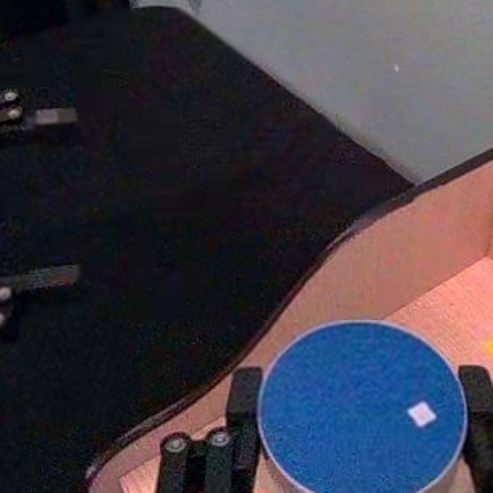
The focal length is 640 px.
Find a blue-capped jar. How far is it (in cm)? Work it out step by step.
Position in the image: (361, 412)
Endpoints: (259, 415), (466, 415)
Size in the image = 466 - 259 = 207 px
Physical size: about 4.6 cm
Distance = focal length * physical size / size in the image = 640 * 4.6 / 207 = 14.2 cm
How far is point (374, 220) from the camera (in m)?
0.22
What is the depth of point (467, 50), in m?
0.37
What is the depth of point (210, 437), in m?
0.14
